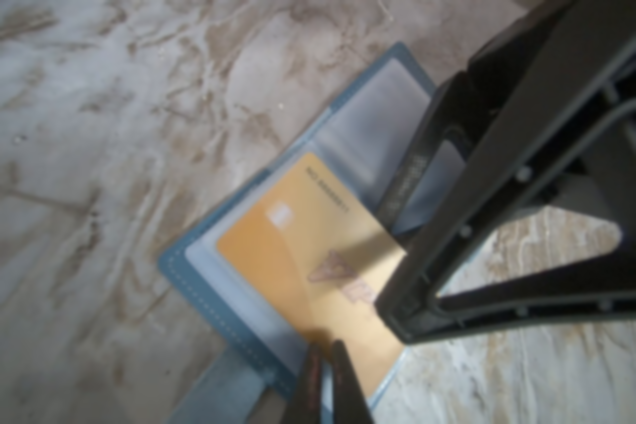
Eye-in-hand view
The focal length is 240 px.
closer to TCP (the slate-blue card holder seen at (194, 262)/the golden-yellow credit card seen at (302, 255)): The golden-yellow credit card.
